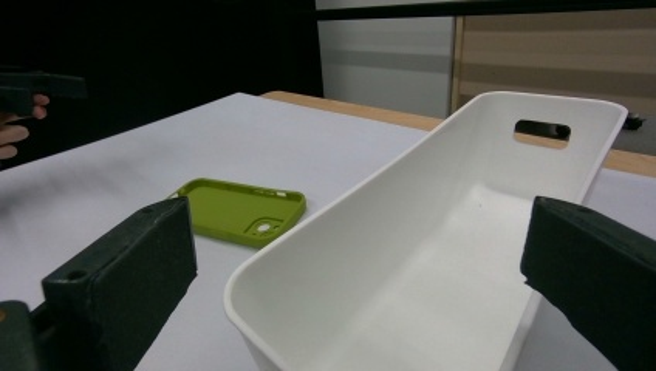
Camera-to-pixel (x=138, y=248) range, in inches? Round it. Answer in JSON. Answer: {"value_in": 3}
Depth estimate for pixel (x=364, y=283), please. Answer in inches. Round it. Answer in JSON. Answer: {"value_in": 8}
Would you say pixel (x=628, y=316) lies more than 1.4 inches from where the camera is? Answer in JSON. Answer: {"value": true}
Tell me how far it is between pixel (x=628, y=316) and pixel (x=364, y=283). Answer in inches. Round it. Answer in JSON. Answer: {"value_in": 6}
